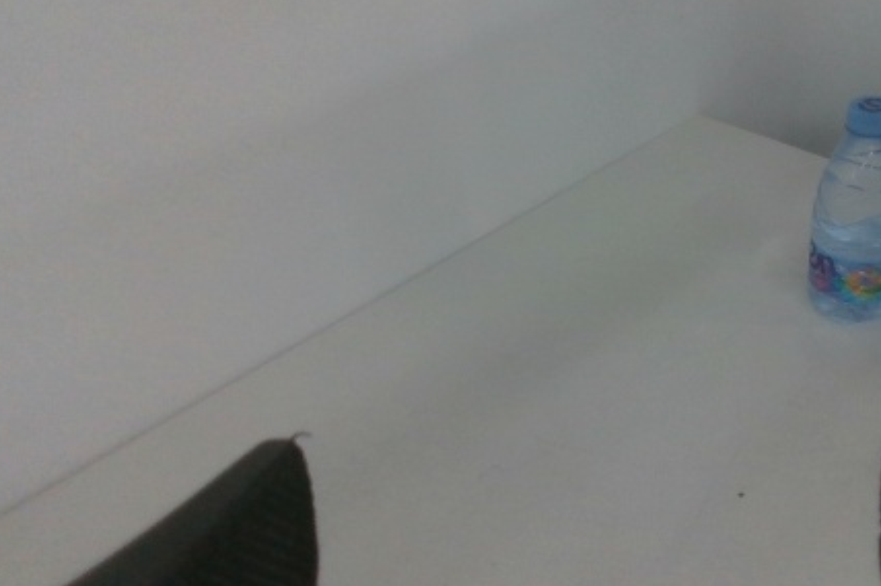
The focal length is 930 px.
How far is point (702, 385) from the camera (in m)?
0.629
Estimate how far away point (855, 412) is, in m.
0.595
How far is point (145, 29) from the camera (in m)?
0.542
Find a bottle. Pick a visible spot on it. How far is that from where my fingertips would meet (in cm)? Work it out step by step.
Where the fingertips would meet: at (610, 485), depth ≈ 11.9 cm
Bottle: at (861, 208), depth ≈ 61.1 cm
Forward = object depth - fingertip depth = 61.1 - 11.9 = 49.2 cm
Right of the fingertips ≈ 18.0 cm
Down from the fingertips ≈ -6.3 cm
Straight-line distance = sqrt(forward^2 + right^2 + down^2) = sqrt(49.2^2 + 18.0^2 + (-6.3)^2) = 52.8 cm
